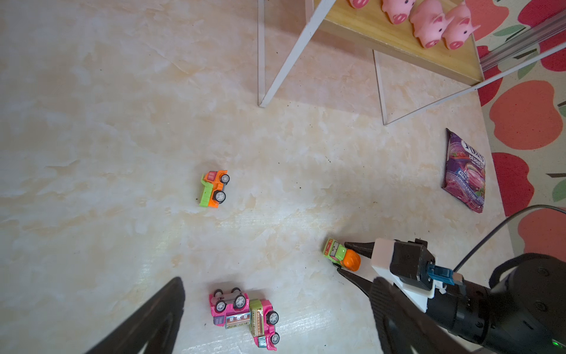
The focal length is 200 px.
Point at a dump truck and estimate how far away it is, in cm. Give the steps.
Position in the image: (214, 188)
Endpoints: (213, 207), (216, 171)
Apparent size = √((216 - 213)² + (207 - 171)²) = 36 px
Real size ≈ 4.3 cm
Depth = focal length · real size / apparent size = 200 · 4.3 / 36 = 23.9 cm
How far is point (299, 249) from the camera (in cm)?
30.6
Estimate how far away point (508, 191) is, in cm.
59.4
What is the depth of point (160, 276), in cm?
23.4
